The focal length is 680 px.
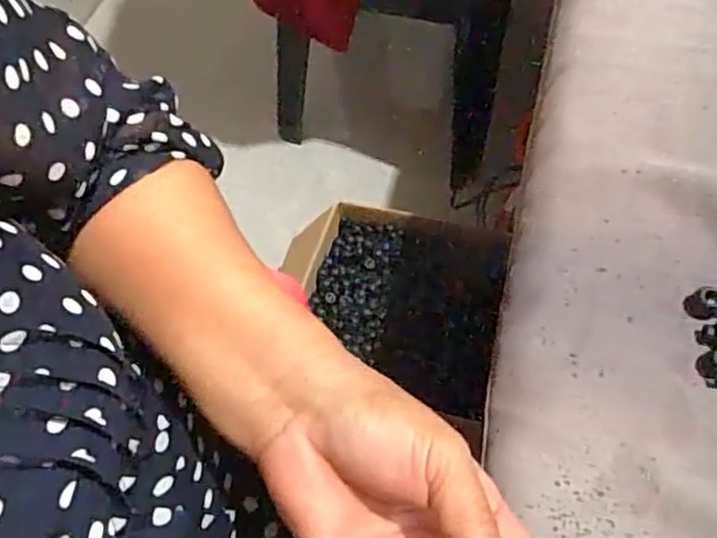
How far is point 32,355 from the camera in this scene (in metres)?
0.219

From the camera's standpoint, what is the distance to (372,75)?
1.024 metres

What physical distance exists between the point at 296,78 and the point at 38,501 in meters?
0.957

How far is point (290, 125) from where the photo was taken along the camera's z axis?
3.797ft

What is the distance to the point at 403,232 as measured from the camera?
833mm

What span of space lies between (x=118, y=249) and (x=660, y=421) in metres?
0.267

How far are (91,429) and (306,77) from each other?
91.5 cm

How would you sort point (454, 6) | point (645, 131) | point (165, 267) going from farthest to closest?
point (454, 6) > point (645, 131) > point (165, 267)

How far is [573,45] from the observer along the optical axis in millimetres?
468

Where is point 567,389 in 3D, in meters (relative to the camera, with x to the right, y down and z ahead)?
(0.103, 0.060, 0.333)

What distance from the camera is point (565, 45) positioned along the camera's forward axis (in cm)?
47.1

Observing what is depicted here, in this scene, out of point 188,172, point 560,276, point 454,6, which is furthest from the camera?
point 454,6

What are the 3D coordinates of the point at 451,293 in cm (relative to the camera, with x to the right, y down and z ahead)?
(11.0, 2.9, 79.5)

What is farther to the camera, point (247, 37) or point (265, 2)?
point (247, 37)

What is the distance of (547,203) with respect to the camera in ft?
1.309

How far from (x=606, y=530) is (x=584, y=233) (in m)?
0.161

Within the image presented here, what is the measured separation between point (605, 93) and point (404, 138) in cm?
64.7

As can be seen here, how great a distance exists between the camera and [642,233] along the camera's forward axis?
384mm

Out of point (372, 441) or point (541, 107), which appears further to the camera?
point (541, 107)

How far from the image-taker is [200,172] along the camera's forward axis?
13.57 inches

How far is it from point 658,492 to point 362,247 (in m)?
0.570

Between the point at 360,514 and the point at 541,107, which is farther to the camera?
the point at 541,107

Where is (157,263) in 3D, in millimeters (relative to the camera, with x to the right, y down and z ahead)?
(-89, -2, 299)
